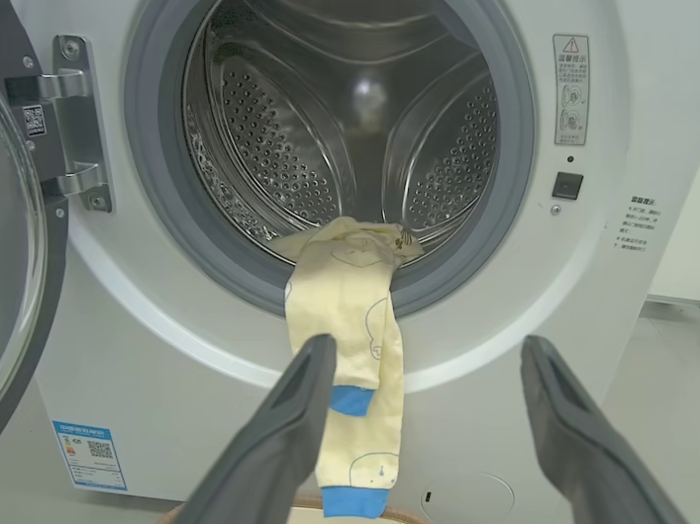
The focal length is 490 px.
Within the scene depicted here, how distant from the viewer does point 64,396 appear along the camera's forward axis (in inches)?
21.34

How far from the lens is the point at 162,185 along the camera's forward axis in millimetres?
440

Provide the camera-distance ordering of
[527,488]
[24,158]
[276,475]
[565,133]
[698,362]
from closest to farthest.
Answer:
[276,475] → [24,158] → [565,133] → [527,488] → [698,362]

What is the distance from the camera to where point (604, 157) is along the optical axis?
0.370 metres

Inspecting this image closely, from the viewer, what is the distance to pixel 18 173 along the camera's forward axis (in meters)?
0.280

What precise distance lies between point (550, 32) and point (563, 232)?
6.41 inches

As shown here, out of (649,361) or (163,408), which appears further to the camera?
(649,361)

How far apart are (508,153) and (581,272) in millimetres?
124

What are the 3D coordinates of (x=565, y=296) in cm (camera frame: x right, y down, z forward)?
(19.2, 3.2, 41.2)

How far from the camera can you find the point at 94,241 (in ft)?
1.535

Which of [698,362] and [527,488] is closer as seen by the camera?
[527,488]

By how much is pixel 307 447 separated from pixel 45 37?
42.2cm

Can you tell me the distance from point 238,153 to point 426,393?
321 mm

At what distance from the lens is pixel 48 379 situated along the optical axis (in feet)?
1.745

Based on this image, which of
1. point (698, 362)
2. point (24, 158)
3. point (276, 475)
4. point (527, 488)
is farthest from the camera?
point (698, 362)

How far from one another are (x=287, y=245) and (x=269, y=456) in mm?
460

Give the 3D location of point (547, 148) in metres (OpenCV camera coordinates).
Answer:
(0.159, -0.092, 0.380)

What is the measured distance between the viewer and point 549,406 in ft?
0.257

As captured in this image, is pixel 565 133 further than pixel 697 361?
No

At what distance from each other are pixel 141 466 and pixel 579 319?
51.1 cm

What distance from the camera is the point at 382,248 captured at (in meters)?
0.525

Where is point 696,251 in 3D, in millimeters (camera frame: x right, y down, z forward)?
(835, -26, 1062)

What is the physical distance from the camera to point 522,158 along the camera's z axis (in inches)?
15.10
